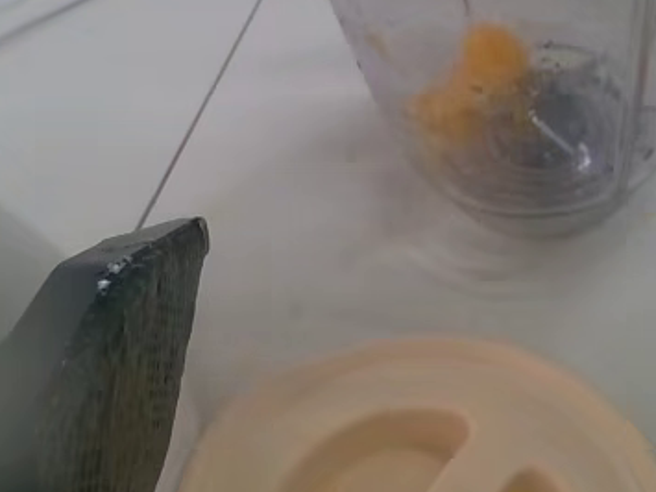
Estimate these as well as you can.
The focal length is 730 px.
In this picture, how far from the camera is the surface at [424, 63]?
182 millimetres

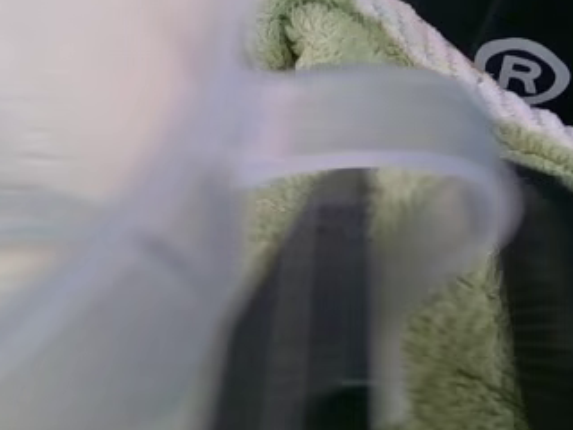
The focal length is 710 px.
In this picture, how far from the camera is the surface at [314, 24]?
147 millimetres

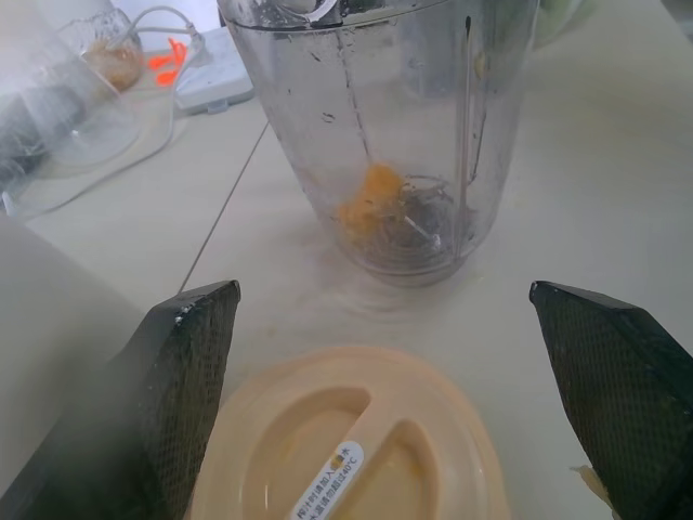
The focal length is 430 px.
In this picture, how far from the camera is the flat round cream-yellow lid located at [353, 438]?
174 millimetres

